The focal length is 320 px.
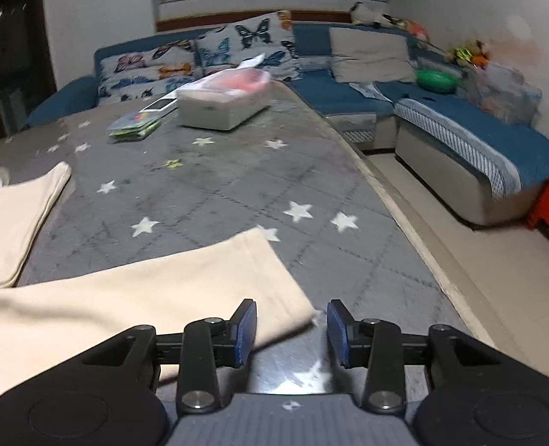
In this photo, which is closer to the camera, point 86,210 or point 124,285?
point 124,285

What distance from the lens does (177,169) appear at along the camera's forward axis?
323mm

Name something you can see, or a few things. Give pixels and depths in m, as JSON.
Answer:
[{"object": "phone", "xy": [158, 105], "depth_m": 0.475}, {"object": "tissue box", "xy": [223, 102], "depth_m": 0.372}, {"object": "colourful packet", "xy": [135, 126], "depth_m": 0.390}, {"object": "blue sofa", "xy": [462, 135], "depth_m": 1.186}]

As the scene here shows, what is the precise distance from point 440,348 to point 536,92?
197.8 cm

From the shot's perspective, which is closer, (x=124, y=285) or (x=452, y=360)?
(x=452, y=360)

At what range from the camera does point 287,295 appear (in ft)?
0.607

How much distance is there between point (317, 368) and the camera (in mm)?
154

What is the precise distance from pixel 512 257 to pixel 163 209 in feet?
4.613

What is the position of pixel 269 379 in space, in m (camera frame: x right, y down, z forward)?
(-0.003, 0.080, 0.150)

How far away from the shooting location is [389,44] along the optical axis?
1905 millimetres

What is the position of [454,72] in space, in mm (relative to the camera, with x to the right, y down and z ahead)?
(1156, -996, 1665)

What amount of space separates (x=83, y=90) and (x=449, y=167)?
1937 millimetres

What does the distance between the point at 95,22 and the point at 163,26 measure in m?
0.500

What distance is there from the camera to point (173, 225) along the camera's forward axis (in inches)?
9.83

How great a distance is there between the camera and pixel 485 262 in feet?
3.559

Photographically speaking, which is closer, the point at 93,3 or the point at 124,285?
the point at 124,285

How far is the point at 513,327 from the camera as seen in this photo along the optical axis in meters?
0.836

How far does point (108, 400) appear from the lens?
49 millimetres
